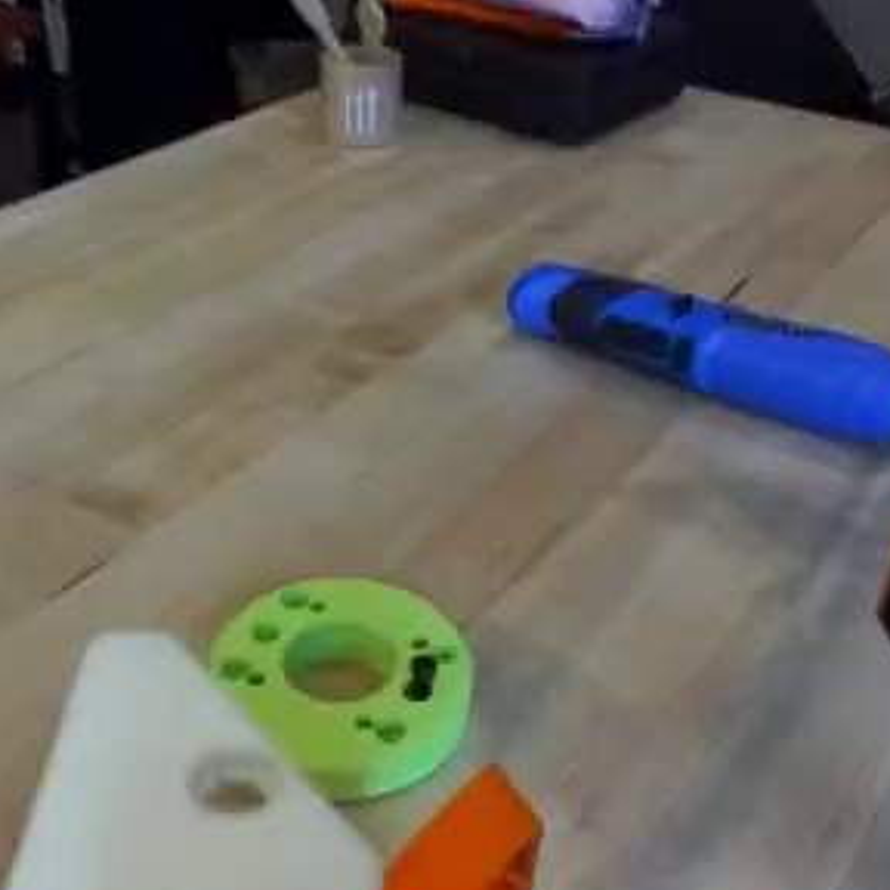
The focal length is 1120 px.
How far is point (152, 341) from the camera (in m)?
0.587
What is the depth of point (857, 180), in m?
0.784
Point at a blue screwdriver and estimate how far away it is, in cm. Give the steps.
Location: (798, 375)
Edge pixels: (726, 401), (753, 312)
Apparent size = sqrt((753 - 726)^2 + (401 - 312)^2) = 93 px
True size: about 4.3 cm
Distance from the camera = focal length * true size / apparent size = 1120 * 4.3 / 93 = 51.8 cm
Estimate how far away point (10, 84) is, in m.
3.200
